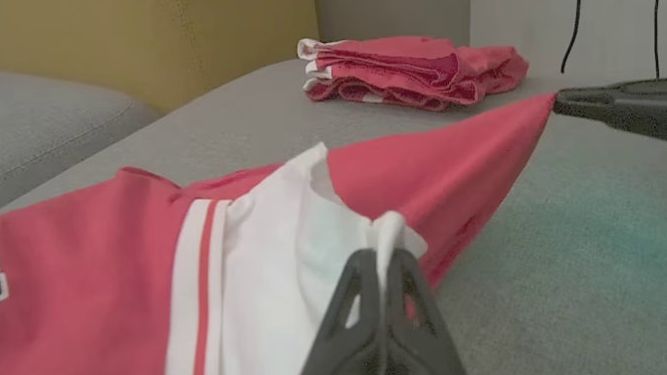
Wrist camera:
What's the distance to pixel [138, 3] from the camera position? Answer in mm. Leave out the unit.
638
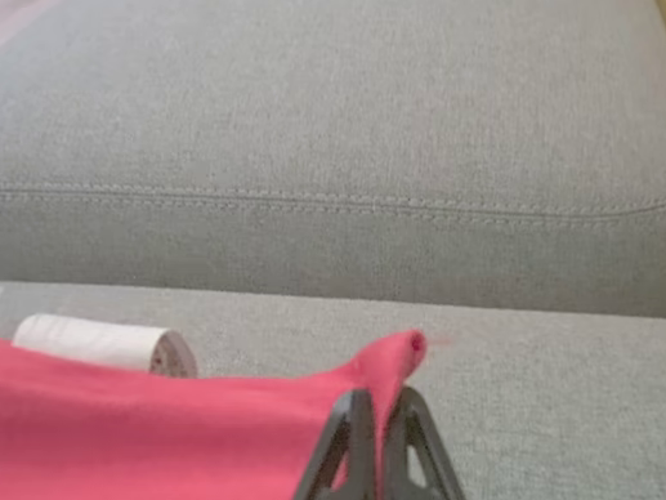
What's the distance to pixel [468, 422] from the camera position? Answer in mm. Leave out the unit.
192
